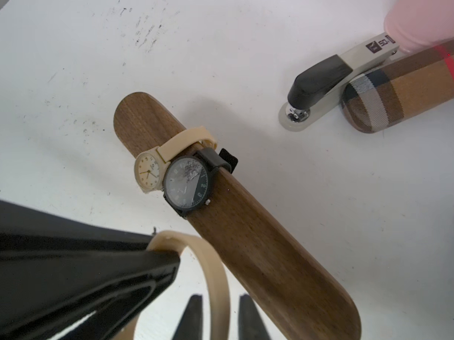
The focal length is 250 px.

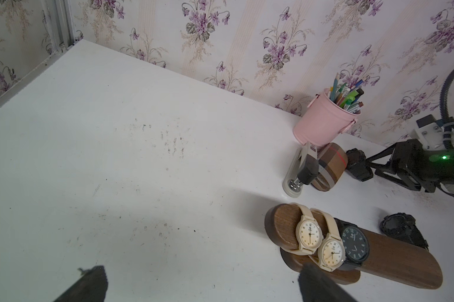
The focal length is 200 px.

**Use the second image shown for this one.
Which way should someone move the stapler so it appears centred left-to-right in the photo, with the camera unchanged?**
Left.

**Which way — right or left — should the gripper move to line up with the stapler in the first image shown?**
Right.

